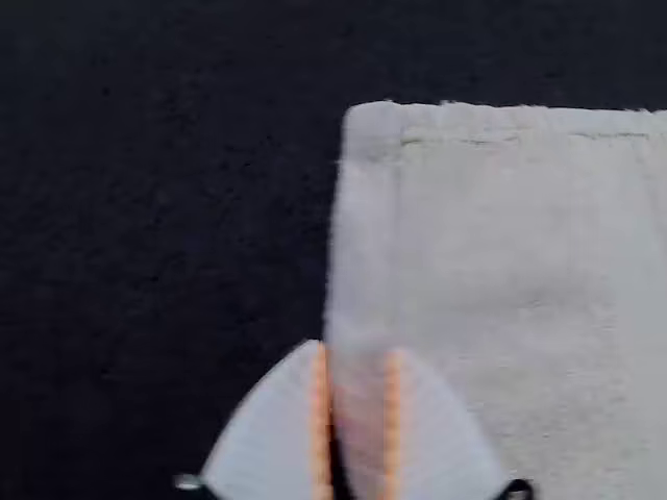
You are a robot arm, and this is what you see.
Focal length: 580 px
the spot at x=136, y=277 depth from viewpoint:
4.5 inches
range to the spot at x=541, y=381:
4.4 inches
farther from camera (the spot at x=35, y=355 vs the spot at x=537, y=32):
the spot at x=537, y=32
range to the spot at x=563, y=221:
5.0 inches
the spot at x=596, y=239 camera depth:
5.0 inches
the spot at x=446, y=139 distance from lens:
5.3 inches
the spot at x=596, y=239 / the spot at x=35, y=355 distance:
5.2 inches
